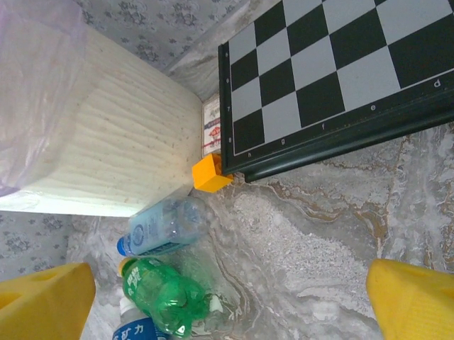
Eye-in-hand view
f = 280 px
**Question:** Reading the photo as a north-up map, which of the green bottle @ (x=171, y=297) or the blue-labelled bottle @ (x=177, y=221) would you reach first when walking in from its northern edge? Return JSON.
**Answer:** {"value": "the blue-labelled bottle"}

**Question:** Would a sideways shift to the camera's right take the gripper toward or away from the green bottle @ (x=171, y=297)? Return JSON.
**Answer:** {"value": "away from"}

**Question:** During a left-to-right gripper sweep in the camera's view, is the green bottle @ (x=171, y=297) reached after or before the gripper's present spot? Return JSON.
**Answer:** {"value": "before"}

